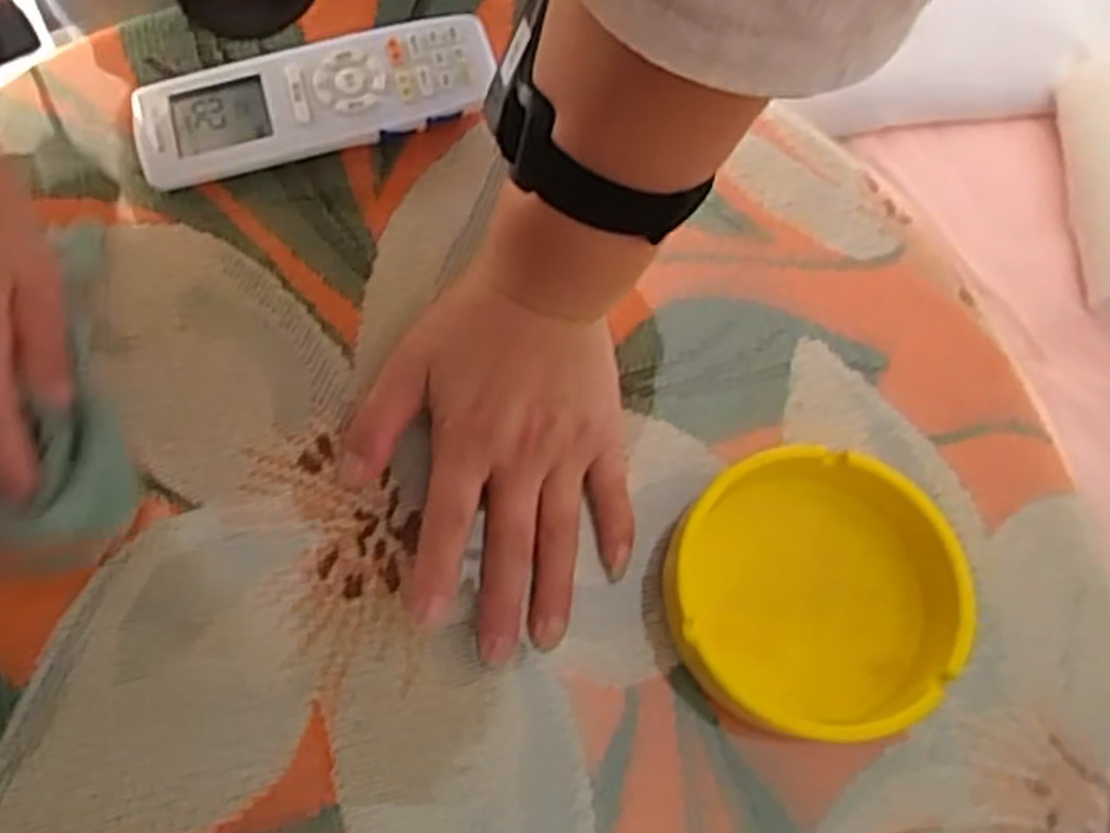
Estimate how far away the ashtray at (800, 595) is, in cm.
36.8
